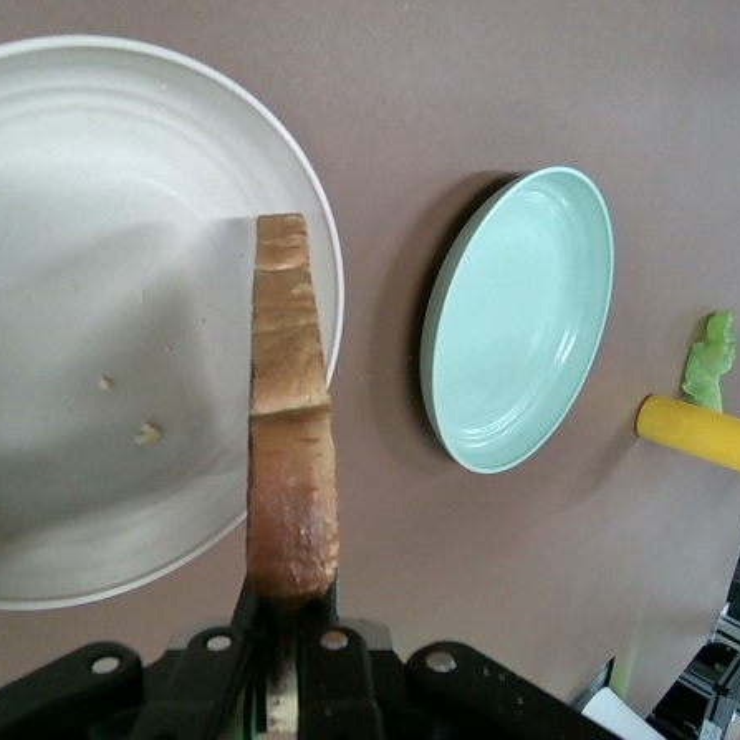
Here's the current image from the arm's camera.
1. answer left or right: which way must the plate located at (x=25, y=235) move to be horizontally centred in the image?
Right.
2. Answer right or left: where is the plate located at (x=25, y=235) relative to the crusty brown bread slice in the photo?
Left.
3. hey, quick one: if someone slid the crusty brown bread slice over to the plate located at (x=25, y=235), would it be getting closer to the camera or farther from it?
Farther.
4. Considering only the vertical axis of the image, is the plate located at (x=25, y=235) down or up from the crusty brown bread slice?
Up.
